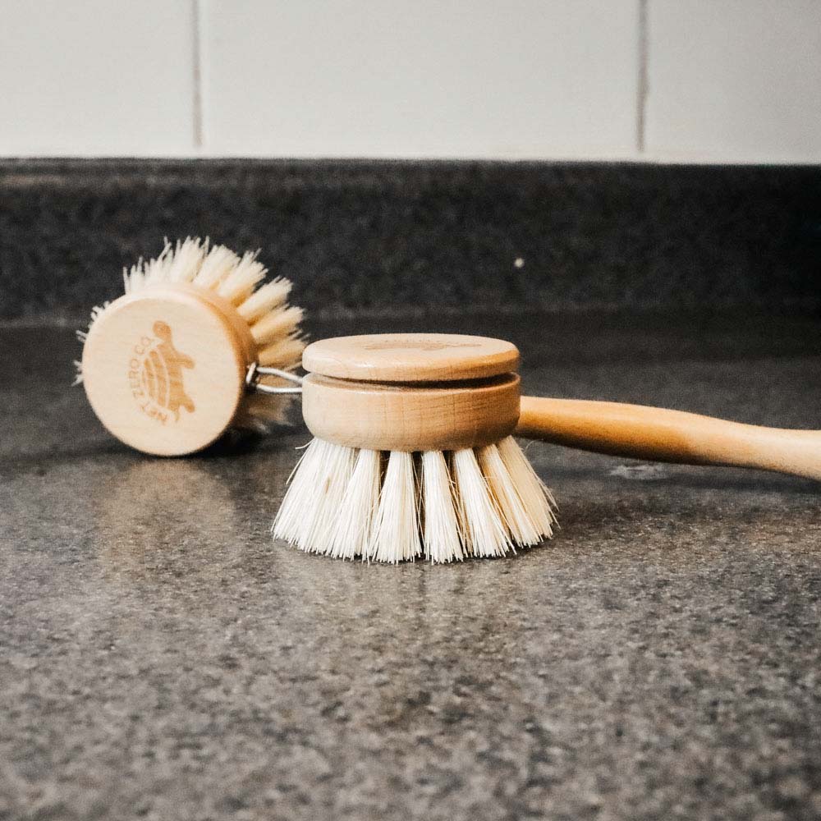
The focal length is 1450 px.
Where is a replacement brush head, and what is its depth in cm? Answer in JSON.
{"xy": [414, 451], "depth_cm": 34.8}
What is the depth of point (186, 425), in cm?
43.1
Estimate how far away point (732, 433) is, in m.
0.372
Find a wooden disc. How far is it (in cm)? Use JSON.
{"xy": [410, 358], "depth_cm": 32.7}
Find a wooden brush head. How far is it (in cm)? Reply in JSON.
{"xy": [410, 391], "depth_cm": 32.8}
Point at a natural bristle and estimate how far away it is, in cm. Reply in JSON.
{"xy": [415, 503], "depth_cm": 34.2}
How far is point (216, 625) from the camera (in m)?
0.298
